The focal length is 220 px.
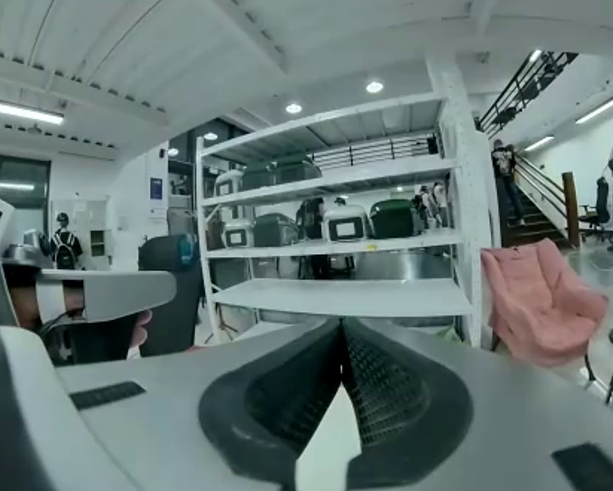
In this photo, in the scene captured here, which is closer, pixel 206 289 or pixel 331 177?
pixel 331 177

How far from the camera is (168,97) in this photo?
2.31 meters

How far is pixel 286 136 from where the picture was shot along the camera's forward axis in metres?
1.53

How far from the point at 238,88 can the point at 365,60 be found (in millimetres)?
1481

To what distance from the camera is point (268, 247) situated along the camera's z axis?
5.572 feet

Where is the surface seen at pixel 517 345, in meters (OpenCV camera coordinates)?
(1.186, 0.652, 0.945)

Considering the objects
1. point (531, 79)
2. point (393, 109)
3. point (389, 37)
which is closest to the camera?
point (393, 109)

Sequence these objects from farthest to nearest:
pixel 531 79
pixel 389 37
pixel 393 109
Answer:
pixel 531 79, pixel 389 37, pixel 393 109

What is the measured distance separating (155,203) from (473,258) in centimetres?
555.1

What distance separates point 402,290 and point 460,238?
643mm

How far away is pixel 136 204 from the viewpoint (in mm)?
4088

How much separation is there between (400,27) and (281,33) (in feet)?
3.75

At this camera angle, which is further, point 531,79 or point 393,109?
point 531,79

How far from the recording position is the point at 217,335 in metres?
1.99

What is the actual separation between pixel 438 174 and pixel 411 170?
29.7cm

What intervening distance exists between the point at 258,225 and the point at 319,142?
847mm

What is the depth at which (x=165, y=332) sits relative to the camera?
101.8cm

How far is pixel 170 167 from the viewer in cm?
500.9

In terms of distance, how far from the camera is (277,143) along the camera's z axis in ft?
5.55

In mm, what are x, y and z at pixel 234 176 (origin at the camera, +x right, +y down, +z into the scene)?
(-621, -566, 1819)

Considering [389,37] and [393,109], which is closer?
[393,109]

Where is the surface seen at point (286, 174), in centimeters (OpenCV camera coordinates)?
(-15.5, -51.0, 158.8)

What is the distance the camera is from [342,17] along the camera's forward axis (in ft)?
4.36
